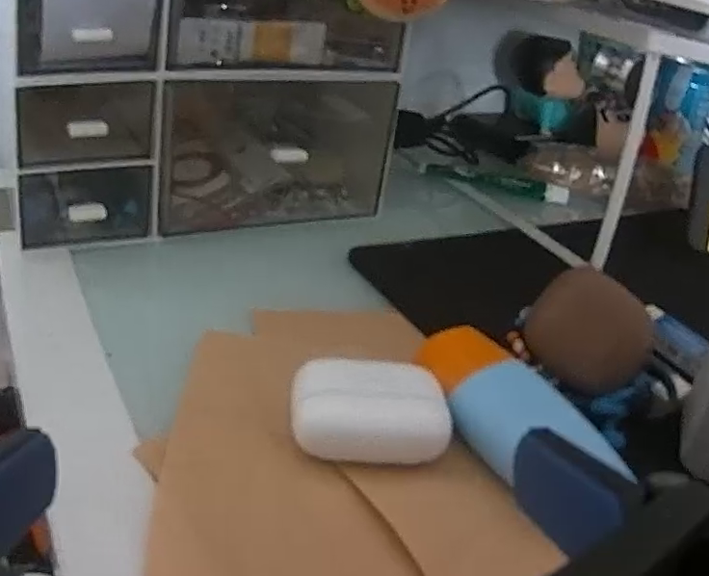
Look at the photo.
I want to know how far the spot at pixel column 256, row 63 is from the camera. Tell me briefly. The spot at pixel column 256, row 63 is at a depth of 35.5 cm.
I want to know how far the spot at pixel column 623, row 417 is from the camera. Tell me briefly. The spot at pixel column 623, row 417 is at a depth of 26.6 cm.
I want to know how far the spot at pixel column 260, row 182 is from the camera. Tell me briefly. The spot at pixel column 260, row 182 is at a depth of 39.0 cm.
